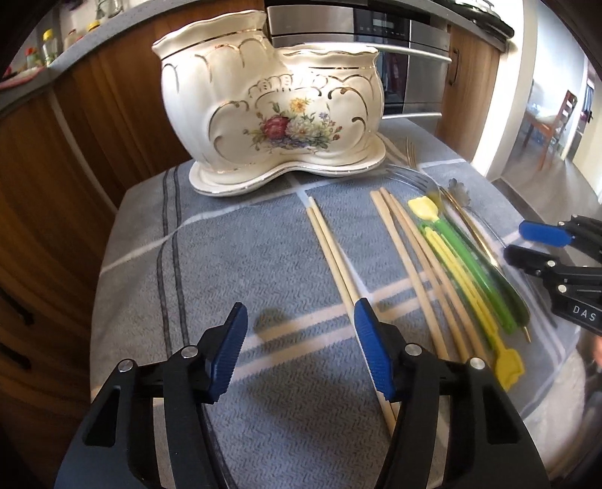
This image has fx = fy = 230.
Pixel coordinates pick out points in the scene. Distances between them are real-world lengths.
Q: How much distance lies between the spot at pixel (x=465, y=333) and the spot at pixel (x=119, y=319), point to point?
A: 245 mm
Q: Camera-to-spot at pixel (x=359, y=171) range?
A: 178 mm
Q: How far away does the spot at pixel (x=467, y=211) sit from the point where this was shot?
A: 172 mm
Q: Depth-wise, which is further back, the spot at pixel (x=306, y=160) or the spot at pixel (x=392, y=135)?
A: the spot at pixel (x=392, y=135)
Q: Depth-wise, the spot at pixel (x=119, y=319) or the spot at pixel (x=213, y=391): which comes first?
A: the spot at pixel (x=213, y=391)
